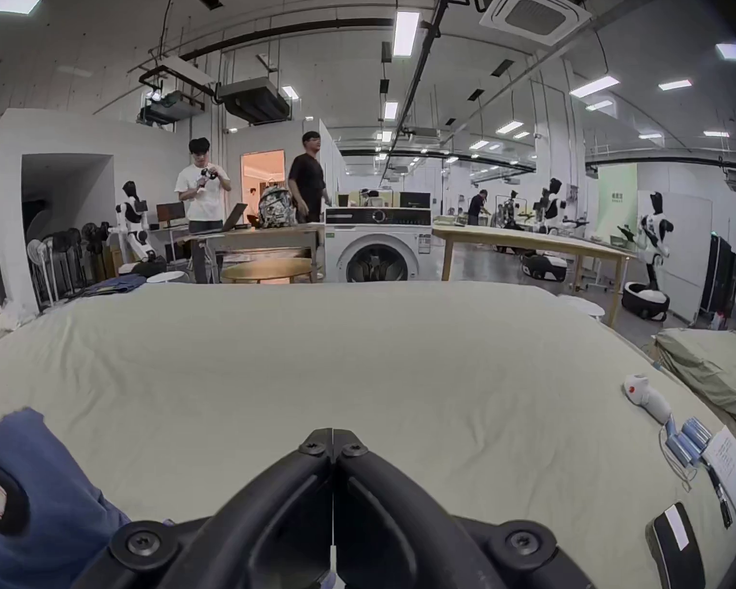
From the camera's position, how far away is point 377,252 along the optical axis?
60.10 inches

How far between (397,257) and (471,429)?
1.265 metres

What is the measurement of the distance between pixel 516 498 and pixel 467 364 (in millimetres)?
278

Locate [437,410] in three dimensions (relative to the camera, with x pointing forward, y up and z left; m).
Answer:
(0.365, -0.164, -0.105)

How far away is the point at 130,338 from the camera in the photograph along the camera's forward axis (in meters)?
0.495

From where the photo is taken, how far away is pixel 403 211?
4.697 feet

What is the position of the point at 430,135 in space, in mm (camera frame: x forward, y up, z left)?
(7467, 4853, -2042)

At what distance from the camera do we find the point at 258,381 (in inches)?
16.19

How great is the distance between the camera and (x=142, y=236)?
114.33 inches

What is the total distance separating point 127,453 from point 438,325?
25.98 inches

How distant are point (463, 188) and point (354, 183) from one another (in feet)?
10.600

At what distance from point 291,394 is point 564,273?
446.3 centimetres

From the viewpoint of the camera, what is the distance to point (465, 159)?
718.6cm

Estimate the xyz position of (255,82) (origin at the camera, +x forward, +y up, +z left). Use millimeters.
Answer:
(3897, 4109, 1956)

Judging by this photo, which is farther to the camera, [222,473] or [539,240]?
[539,240]

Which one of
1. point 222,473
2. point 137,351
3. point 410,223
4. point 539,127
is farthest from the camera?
point 539,127

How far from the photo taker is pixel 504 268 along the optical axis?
4.726 m

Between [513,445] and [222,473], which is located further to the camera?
[513,445]

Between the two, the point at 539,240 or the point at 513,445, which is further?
the point at 539,240

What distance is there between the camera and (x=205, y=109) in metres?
4.541

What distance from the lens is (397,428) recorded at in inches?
13.08

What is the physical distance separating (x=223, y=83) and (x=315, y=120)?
239.6 cm

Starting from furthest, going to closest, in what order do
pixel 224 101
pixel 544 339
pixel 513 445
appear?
1. pixel 224 101
2. pixel 544 339
3. pixel 513 445
